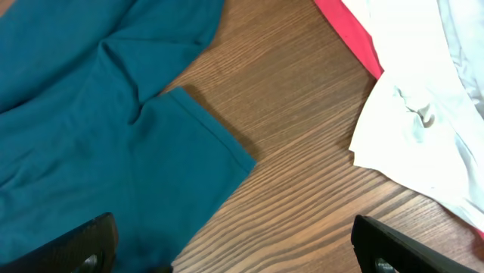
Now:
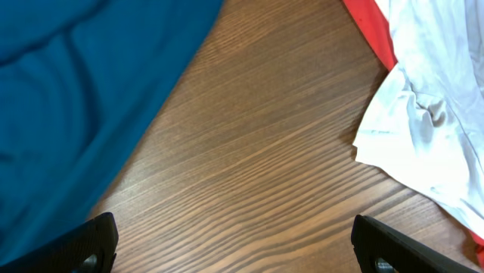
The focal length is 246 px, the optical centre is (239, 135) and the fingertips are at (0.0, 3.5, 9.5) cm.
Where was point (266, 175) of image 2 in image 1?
[270, 182]
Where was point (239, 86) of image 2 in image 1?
[240, 102]
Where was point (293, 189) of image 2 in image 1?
[296, 195]
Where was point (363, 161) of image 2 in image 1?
[361, 165]
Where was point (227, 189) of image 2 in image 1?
[234, 198]
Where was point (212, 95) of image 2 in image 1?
[216, 112]
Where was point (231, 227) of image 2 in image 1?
[239, 234]
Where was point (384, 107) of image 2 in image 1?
[376, 111]
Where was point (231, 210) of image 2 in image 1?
[239, 218]
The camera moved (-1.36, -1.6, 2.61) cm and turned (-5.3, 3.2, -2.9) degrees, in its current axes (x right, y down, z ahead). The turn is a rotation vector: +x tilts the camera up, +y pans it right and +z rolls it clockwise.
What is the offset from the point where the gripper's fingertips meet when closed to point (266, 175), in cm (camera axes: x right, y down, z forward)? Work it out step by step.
Same point in image 1: (270, 182)
Lens distortion: small
Corrected for the turn = (270, 182) rotated by (5.3, -3.2, 2.9) degrees = (254, 160)
Shift in y = 160 - 175 = -15 px
Pixels from centre = 160 - 135 = 25 px
Depth = (focal length * move down - pixels from centre * move ahead) / shift = (246 * (-1.6) - 25 * 2.61) / (-15) = (-393.6 - 65.25) / (-15) = -458.85 / (-15) = 30.6 cm
Right of the camera = (x - centre x) * depth / focal length = (266 - 239) * 30.6 / 246 = 3.4 cm
Down from the camera = (y - centre y) * depth / focal length = (175 - 135) * 30.6 / 246 = 5.0 cm
From the fingertips = (right, down, depth) - fingertips = (3.4, 5.0, 30.6) - (0.0, 3.5, 9.5) = (3.4, 1.5, 21.1) cm
Between the fingers? no
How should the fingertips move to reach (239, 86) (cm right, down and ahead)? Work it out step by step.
Same point in image 1: (240, 102)
Lens distortion: small, but the shift is too small to rely on once the turn is undone
Depth ~ 30.3 cm
Right of the camera = (x - centre x) * depth / focal length = (239 - 239) * 30.3 / 246 = 0.0 cm
Down from the camera = (y - centre y) * depth / focal length = (86 - 135) * 30.3 / 246 = -6.0 cm
From the fingertips = (right, down, depth) - fingertips = (0.0, -6.0, 30.3) - (0.0, 3.5, 9.5) = (0.0, -9.5, 20.8) cm
Between the fingers? no
